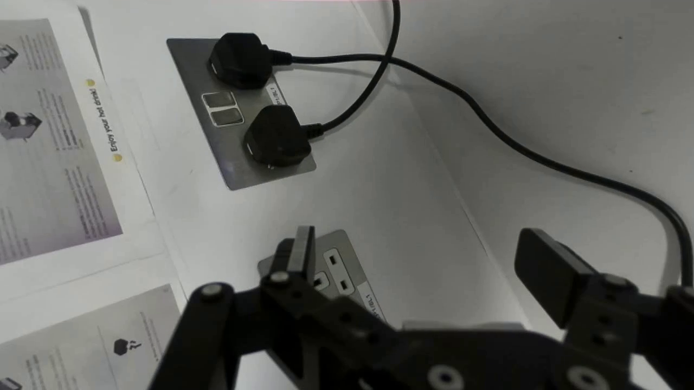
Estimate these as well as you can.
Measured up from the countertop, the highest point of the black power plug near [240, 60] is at 0.22m.
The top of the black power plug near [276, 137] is 0.22m above the countertop.
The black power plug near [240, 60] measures 0.05m across.
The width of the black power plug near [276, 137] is 0.05m.
